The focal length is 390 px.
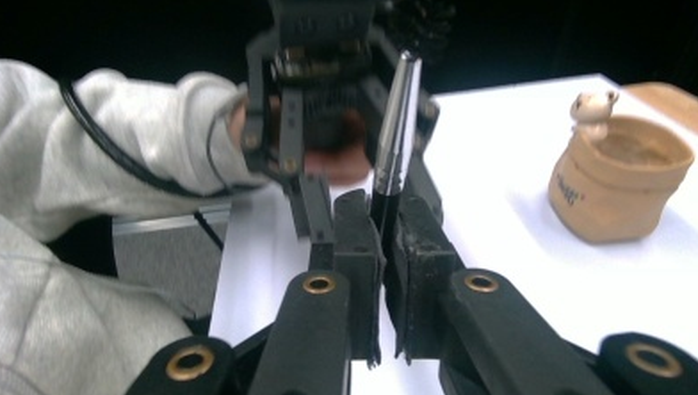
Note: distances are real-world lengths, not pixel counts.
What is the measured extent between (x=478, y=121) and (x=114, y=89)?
382 millimetres

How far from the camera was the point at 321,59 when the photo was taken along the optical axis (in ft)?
0.65

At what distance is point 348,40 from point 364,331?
0.543 ft

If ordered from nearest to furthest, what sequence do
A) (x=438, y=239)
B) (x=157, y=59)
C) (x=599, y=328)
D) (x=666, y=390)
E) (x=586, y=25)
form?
(x=666, y=390)
(x=438, y=239)
(x=599, y=328)
(x=157, y=59)
(x=586, y=25)

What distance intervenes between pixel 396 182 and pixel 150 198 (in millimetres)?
298

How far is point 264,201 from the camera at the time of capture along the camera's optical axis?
0.38 metres

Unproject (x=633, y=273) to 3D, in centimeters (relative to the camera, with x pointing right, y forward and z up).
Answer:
(20.9, 28.7, -5.6)

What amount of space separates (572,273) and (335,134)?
0.676ft

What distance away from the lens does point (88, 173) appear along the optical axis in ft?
1.01

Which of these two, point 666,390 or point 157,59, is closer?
point 666,390

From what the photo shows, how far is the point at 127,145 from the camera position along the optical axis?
11.67 inches

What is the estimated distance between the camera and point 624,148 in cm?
31.3

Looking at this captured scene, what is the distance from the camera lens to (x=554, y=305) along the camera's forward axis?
270mm

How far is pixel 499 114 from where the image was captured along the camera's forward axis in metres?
0.48

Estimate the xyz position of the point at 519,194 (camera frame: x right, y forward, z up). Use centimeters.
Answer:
(15.8, 36.2, 0.2)

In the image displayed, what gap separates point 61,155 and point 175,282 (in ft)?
3.40

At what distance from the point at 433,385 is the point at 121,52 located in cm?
106.1

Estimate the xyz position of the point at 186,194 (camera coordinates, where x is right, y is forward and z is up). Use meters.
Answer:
(-0.133, 0.313, 0.002)

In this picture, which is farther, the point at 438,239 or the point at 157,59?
the point at 157,59

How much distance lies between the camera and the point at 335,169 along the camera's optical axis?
0.800 feet

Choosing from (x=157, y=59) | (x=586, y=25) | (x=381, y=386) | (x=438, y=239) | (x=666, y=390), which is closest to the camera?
(x=666, y=390)

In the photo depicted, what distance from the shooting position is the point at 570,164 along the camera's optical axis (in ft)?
1.00

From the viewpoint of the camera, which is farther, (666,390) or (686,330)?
(686,330)
